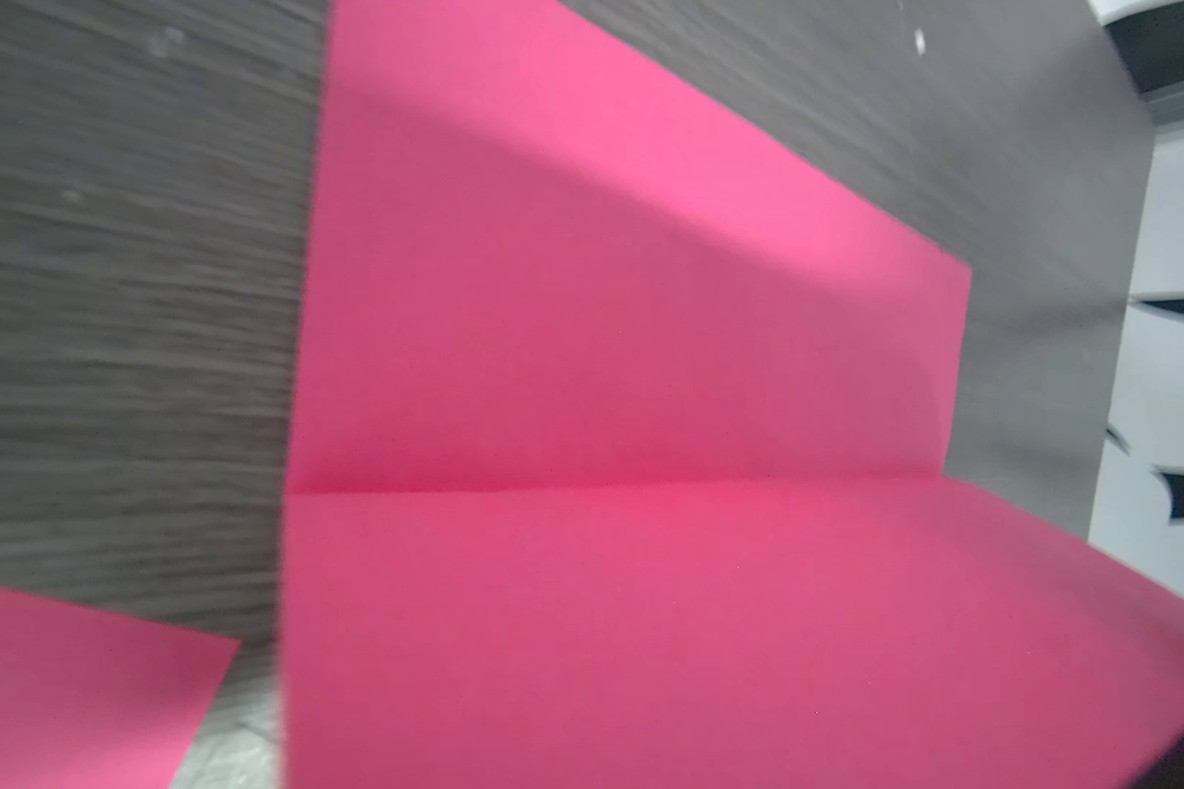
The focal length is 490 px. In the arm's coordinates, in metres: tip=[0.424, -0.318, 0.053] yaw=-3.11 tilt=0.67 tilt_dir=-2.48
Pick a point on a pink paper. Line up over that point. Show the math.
Pink paper: pixel (17, 708)
Where the gripper would land: (476, 630)
Error right in the picture ≈ -0.080 m
Error up in the picture ≈ 0.010 m, ignoring height (the point only appears below the landing spot because of the viewpoint)
Picture right, in the arm's axes = (cos(yaw), sin(yaw)) = (cos(-3.11), sin(-3.11)) = (-1.000, -0.032)
Picture up, in the arm's axes = (-sin(yaw), cos(yaw)) = (0.032, -1.000)
Move = error right · picture right + error up · picture up = -0.080 · (-1.000, -0.032) + 0.010 · (0.032, -1.000) = (0.080, -0.007) m
Goal = tip + move = (0.424, -0.318) + (0.080, -0.007) = (0.504, -0.325) m
Length of the move = √(0.080² + (-0.007)²) = 0.080 m
Lined up already (within 0.02 m)? 0.080 ≥ 0.02, so no
